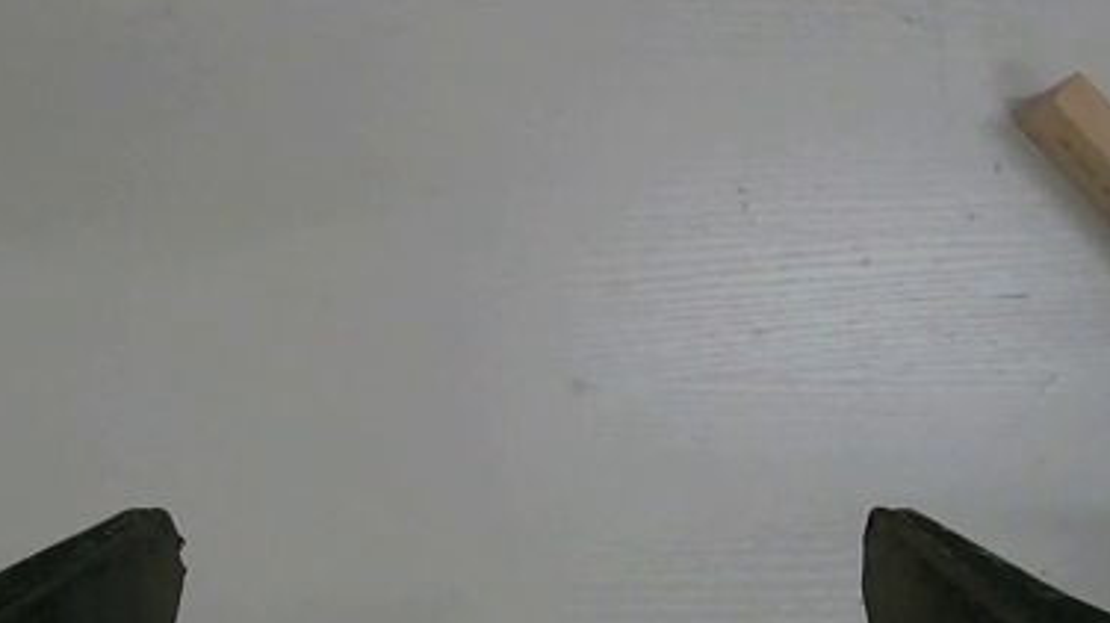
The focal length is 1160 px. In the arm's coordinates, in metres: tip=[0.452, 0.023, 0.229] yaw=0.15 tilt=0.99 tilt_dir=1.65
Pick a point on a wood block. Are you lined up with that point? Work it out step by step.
Wood block: pixel (1076, 128)
Spot straight below the gripper: (465, 526)
Offset right in the picture ≈ 0.193 m
Offset up in the picture ≈ 0.126 m
Picture right, in the arm's axes = (cos(yaw), sin(yaw)) = (cos(0.15), sin(0.15)) = (0.989, 0.149)
Picture up, in the arm's axes = (-sin(yaw), cos(yaw)) = (-0.149, 0.989)
Move = offset right × picture right + offset up × picture up = 0.193 × (0.989, 0.149) + 0.126 × (-0.149, 0.989) = (0.172, 0.153) m
Goal = tip + move = (0.452, 0.023) + (0.172, 0.153) = (0.624, 0.176) m
Length of the move = √(0.172² + 0.153²) = 0.230 m
Lined up (within 0.02 m)? 0.230 ≥ 0.02, so no
